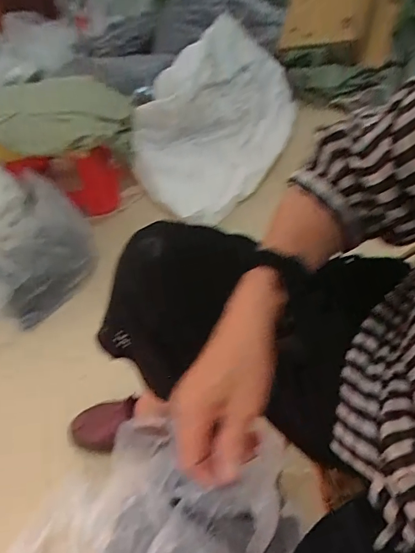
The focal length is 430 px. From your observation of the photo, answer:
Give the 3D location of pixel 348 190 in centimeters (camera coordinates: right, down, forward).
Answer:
(12.3, -7.5, 37.2)

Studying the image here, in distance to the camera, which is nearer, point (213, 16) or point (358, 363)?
point (358, 363)

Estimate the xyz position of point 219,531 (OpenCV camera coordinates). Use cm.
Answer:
(1.4, 31.1, 52.0)

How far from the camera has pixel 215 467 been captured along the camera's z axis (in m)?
0.312

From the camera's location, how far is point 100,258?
4.335 ft

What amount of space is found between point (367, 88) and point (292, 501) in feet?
4.660

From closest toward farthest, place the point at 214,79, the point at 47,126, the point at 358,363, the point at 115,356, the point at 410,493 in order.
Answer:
1. the point at 410,493
2. the point at 358,363
3. the point at 115,356
4. the point at 47,126
5. the point at 214,79

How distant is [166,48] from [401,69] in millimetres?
955

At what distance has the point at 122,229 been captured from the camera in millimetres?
1346

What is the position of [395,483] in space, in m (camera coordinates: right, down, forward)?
(0.145, 0.160, 0.330)

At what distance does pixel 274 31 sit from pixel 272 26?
0.075 feet

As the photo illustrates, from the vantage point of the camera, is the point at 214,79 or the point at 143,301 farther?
the point at 214,79

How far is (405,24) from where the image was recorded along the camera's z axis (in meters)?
1.660

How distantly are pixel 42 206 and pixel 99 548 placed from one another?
0.780m

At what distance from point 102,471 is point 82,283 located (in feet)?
1.588

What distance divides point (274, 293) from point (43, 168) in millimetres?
1066

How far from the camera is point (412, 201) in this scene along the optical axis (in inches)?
13.46

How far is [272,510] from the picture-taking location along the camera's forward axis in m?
0.541

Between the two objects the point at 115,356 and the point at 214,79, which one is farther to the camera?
the point at 214,79

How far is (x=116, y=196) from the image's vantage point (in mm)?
1417

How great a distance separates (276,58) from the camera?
5.150 ft

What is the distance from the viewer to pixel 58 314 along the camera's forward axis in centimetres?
109.1

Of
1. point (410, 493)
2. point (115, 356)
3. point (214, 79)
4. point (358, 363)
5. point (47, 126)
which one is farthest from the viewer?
point (214, 79)
